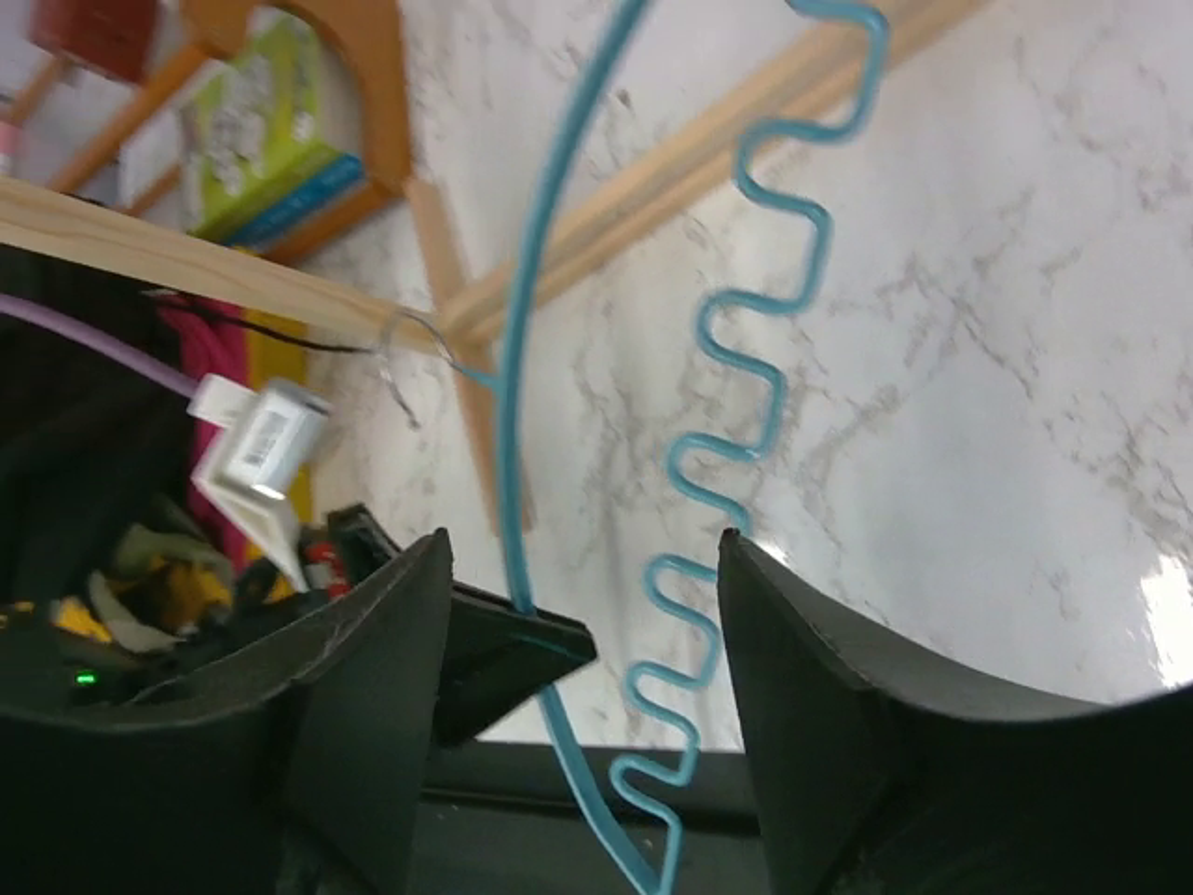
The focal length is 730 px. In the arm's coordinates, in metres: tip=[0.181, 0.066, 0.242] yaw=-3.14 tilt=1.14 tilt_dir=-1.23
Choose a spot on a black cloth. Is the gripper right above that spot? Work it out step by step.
Black cloth: at (97, 439)
Where the gripper would land: (883, 559)
Gap right in the image ≈ -0.382 m
Gap up in the image ≈ 0.073 m
Image right, in the arm's axes = (cos(yaw), sin(yaw)) = (cos(-3.14), sin(-3.14)) = (-1.000, -0.002)
Image up, in the arm's axes = (-sin(yaw), cos(yaw)) = (0.002, -1.000)
Move = gap right · image right + gap up · image up = -0.382 · (-1.000, -0.002) + 0.073 · (0.002, -1.000) = (0.382, -0.072) m
New position = tip + move = (0.181, 0.066) + (0.382, -0.072) = (0.563, -0.006) m
Length of the move = √(0.382² + (-0.072)²) = 0.389 m
Lined up (within 0.02 m)? 0.389 ≥ 0.02, so no
